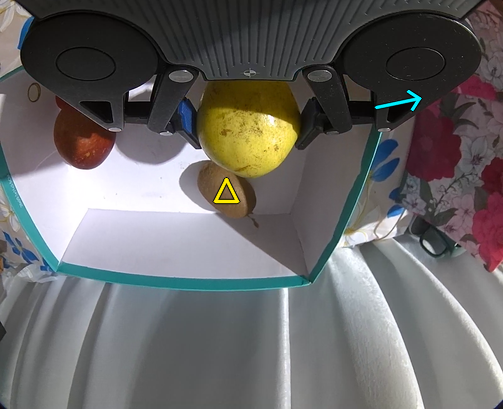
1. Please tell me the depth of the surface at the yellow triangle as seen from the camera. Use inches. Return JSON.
{"value_in": 9.2}
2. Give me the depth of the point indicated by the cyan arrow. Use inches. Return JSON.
{"value_in": 2.4}
